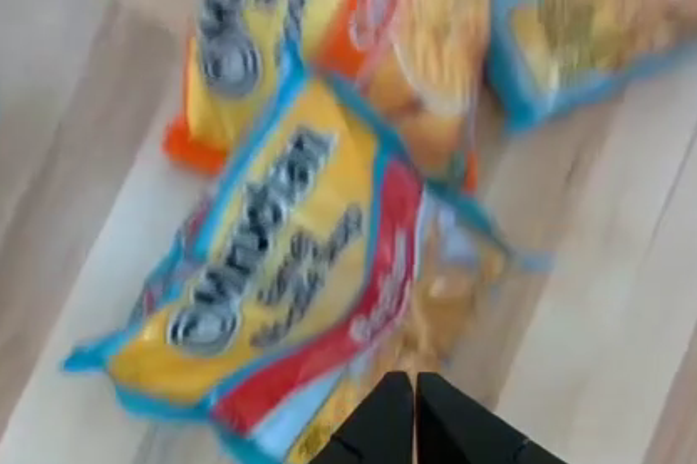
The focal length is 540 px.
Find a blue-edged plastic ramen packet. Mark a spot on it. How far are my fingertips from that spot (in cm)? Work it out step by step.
Where the fingertips would meet: pixel (412, 398), depth ≈ 11.0 cm
Blue-edged plastic ramen packet: pixel (325, 275), depth ≈ 17.9 cm
Ahead = object depth - fingertip depth = 17.9 - 11.0 = 6.9 cm
Right of the fingertips ≈ -2.2 cm
Down from the fingertips ≈ -2.8 cm
Total distance = sqrt(ahead^2 + right^2 + down^2) = sqrt(6.9^2 + (-2.2)^2 + (-2.8)^2) = 7.8 cm
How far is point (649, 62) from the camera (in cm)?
22.1
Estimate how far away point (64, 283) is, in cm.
19.1
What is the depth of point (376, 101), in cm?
18.0
